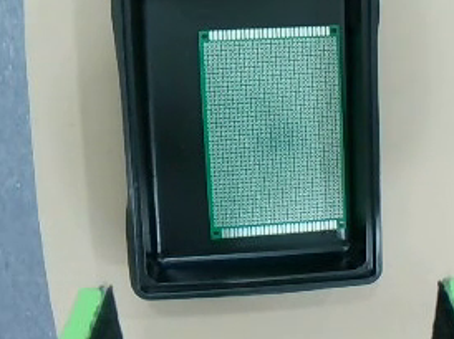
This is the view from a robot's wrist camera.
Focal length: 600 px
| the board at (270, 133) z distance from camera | 33.8 cm |
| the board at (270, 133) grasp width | 8.0 cm |
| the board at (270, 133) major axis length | 12.0 cm |
